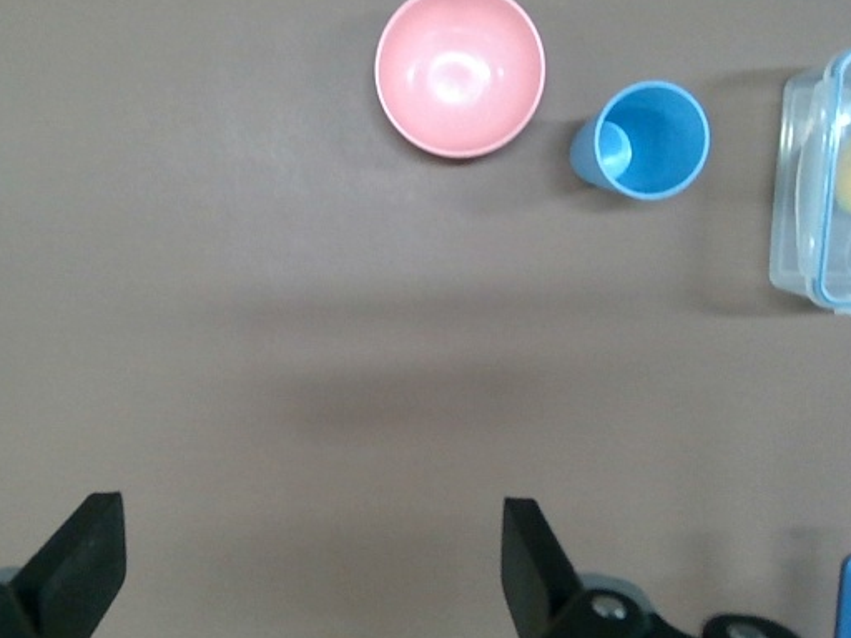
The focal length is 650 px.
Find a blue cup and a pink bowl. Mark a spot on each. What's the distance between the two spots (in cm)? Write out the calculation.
Blue cup: pixel (644, 148), depth ≈ 54.5 cm
Pink bowl: pixel (459, 57), depth ≈ 54.9 cm
Difference in the image plane ≈ 17.5 cm
Depth difference = 54.9 - 54.5 = 0.4 cm
Straight-line distance = √(difference in the image plane² + depth difference²) = √(17.5² + 0.4²) = 17.5 cm
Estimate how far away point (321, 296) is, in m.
0.585
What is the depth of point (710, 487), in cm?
59.9
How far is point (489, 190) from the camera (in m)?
0.574
